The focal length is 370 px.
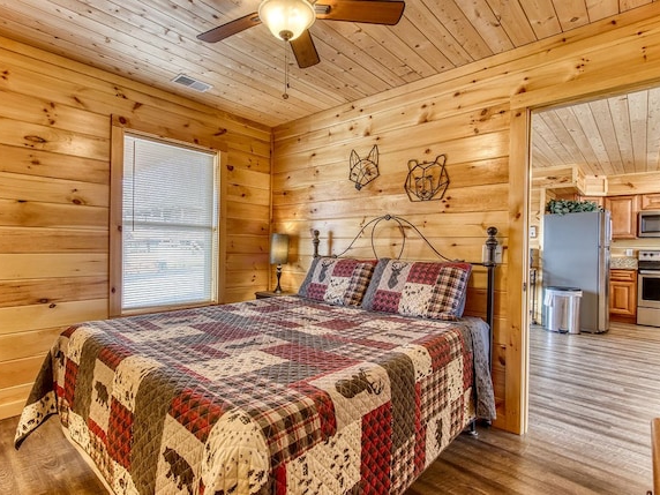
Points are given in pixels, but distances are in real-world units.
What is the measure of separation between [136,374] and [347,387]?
78cm

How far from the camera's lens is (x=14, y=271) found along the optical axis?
2456 millimetres

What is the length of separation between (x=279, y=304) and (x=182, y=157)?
68.1 inches

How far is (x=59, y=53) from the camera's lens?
2.60 meters

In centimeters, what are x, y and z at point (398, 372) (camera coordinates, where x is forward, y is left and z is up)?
(153, -28, -51)

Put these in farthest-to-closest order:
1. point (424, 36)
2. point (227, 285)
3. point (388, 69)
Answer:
point (227, 285) > point (388, 69) > point (424, 36)

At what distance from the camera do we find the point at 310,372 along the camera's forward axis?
137cm

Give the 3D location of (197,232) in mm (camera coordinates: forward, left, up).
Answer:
(3553, 1286, 145)

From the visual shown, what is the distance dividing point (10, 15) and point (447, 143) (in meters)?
2.96

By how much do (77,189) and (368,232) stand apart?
7.72ft

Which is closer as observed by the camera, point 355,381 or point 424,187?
point 355,381

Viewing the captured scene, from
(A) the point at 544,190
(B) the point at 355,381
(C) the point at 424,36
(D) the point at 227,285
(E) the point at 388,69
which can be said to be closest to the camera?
(B) the point at 355,381

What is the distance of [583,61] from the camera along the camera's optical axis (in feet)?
7.52

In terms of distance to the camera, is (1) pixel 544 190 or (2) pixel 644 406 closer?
(2) pixel 644 406

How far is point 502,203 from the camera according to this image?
2.58 metres

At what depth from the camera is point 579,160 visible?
18.0ft

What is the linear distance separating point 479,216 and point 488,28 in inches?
46.7

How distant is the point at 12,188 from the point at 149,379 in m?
2.10

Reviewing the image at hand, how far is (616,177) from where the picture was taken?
661 cm

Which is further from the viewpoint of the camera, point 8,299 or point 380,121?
point 380,121

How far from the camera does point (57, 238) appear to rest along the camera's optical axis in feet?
8.65

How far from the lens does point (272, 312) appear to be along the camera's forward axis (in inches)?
98.6

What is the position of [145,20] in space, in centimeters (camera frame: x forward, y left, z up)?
(220, 112, 138)
